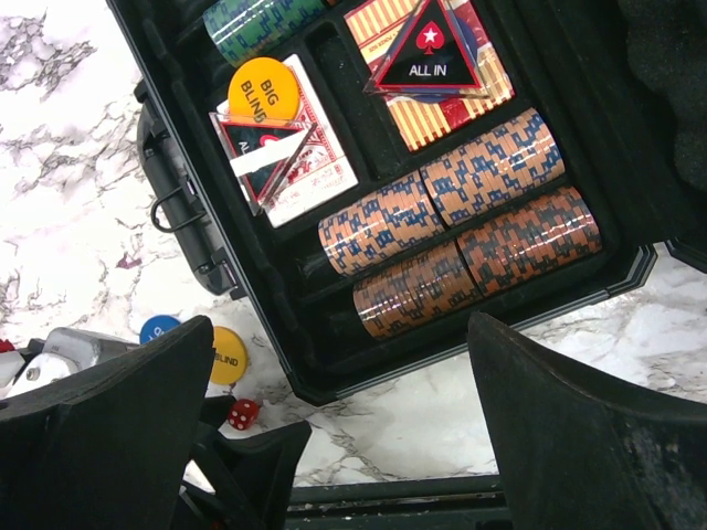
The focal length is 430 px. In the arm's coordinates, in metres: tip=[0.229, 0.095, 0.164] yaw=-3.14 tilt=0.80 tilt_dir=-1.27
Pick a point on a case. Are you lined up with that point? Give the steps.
Case: pixel (560, 49)
Going straight down, the gripper lands at: (400, 281)
Gap right in the image ~ 0.079 m
Gap up in the image ~ 0.114 m
Image right, in the arm's axes = (cos(yaw), sin(yaw)) = (cos(-3.14), sin(-3.14)) = (-1.000, -0.002)
Image up, in the arm's axes = (-sin(yaw), cos(yaw)) = (0.002, -1.000)
Move = gap right * image right + gap up * image up = 0.079 * (-1.000, -0.002) + 0.114 * (0.002, -1.000) = (-0.079, -0.114) m
Target = tip + move = (0.229, 0.095) + (-0.079, -0.114) = (0.150, -0.019) m
Length of the move = sqrt((-0.079)**2 + (-0.114)**2) = 0.139 m
Lined up (within 0.02 m)? 0.139 >= 0.02, so no
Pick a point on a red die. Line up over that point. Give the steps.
Red die: pixel (244, 411)
Going straight down, the gripper lands at: (400, 281)
Gap right in the image ~ -0.135 m
Gap up in the image ~ -0.115 m
Image right, in the arm's axes = (cos(yaw), sin(yaw)) = (cos(-3.14), sin(-3.14)) = (-1.000, -0.002)
Image up, in the arm's axes = (-sin(yaw), cos(yaw)) = (0.002, -1.000)
Move = gap right * image right + gap up * image up = -0.135 * (-1.000, -0.002) + (-0.115) * (0.002, -1.000) = (0.135, 0.115) m
Target = tip + move = (0.229, 0.095) + (0.135, 0.115) = (0.364, 0.210) m
Length of the move = sqrt(0.135**2 + 0.115**2) = 0.177 m
Already lined up (within 0.02 m)? 0.177 >= 0.02, so no
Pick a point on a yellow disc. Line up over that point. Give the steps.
Yellow disc: pixel (232, 356)
Going straight down, the gripper lands at: (400, 281)
Gap right in the image ~ -0.142 m
Gap up in the image ~ -0.069 m
Image right, in the arm's axes = (cos(yaw), sin(yaw)) = (cos(-3.14), sin(-3.14)) = (-1.000, -0.002)
Image up, in the arm's axes = (-sin(yaw), cos(yaw)) = (0.002, -1.000)
Move = gap right * image right + gap up * image up = -0.142 * (-1.000, -0.002) + (-0.069) * (0.002, -1.000) = (0.142, 0.069) m
Target = tip + move = (0.229, 0.095) + (0.142, 0.069) = (0.371, 0.164) m
Length of the move = sqrt(0.142**2 + 0.069**2) = 0.158 m
Already lined up (within 0.02 m)? 0.158 >= 0.02, so no
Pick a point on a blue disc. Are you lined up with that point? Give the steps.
Blue disc: pixel (158, 322)
Going straight down, the gripper lands at: (400, 281)
Gap right in the image ~ -0.212 m
Gap up in the image ~ -0.047 m
Image right, in the arm's axes = (cos(yaw), sin(yaw)) = (cos(-3.14), sin(-3.14)) = (-1.000, -0.002)
Image up, in the arm's axes = (-sin(yaw), cos(yaw)) = (0.002, -1.000)
Move = gap right * image right + gap up * image up = -0.212 * (-1.000, -0.002) + (-0.047) * (0.002, -1.000) = (0.212, 0.047) m
Target = tip + move = (0.229, 0.095) + (0.212, 0.047) = (0.441, 0.142) m
Length of the move = sqrt(0.212**2 + 0.047**2) = 0.217 m
Lined up (within 0.02 m)? 0.217 >= 0.02, so no
